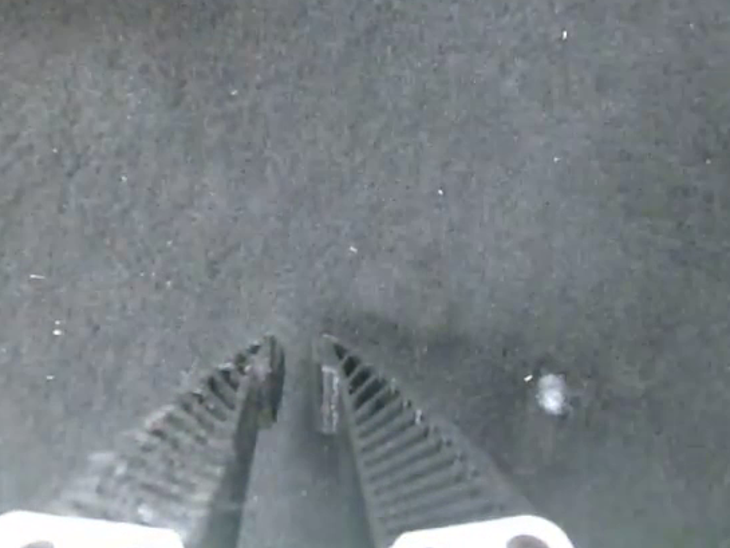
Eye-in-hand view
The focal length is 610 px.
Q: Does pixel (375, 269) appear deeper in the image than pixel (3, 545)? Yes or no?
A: yes
